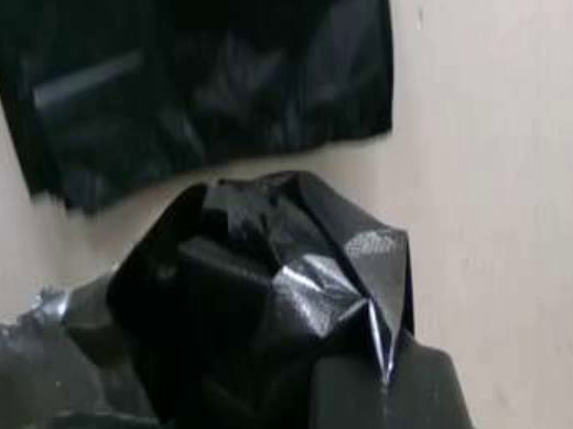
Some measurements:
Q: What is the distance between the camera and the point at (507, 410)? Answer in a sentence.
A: Relative to the camera, the point at (507, 410) sits at a depth of 566 millimeters.
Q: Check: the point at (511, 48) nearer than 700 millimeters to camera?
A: Yep.
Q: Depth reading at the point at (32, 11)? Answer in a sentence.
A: The estimated depth of the point at (32, 11) from the camera is 433 millimeters.
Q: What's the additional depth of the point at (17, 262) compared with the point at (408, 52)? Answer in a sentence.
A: In this image, the point at (17, 262) is behind the point at (408, 52) by roughly 80 millimeters.
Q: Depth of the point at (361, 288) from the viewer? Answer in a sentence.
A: The camera sees the point at (361, 288) at a depth of 135 millimeters.
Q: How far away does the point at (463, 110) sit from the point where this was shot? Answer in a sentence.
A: The point at (463, 110) sits 491 millimeters from the camera.
